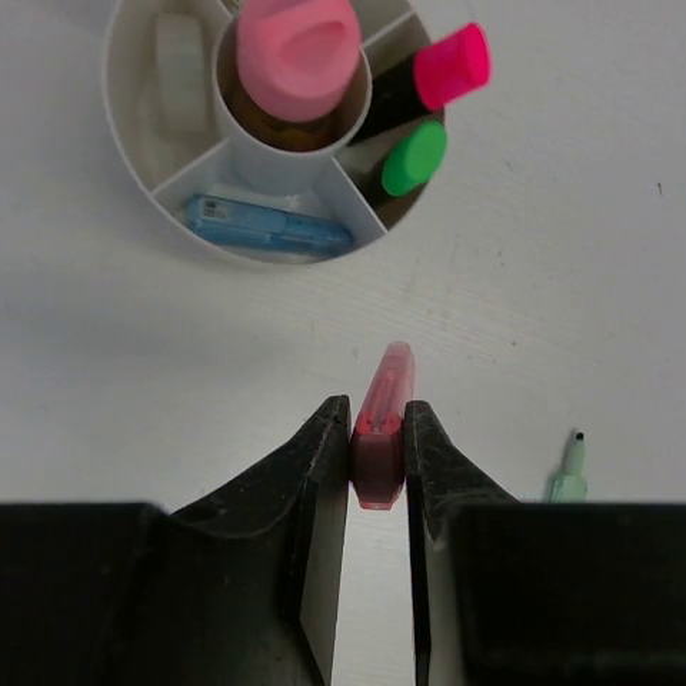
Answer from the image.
Prompt: I need the width of the green-capped marker at (413, 157). Measure in centimetres.
Response: Approximately 1.9 centimeters

Prompt: Which is the more faraway one, the round white organiser cup at (270, 167) or the pink tube at (296, 43)?
Response: The round white organiser cup

Prompt: how far away is the green-capped marker at (413, 157) from the camera in this shot
Measure in centimetres.
Response: Approximately 22.3 centimeters

Prompt: The translucent pink marker at (385, 403) and the pink-capped marker at (450, 65): which is further from the camera?
Response: The pink-capped marker

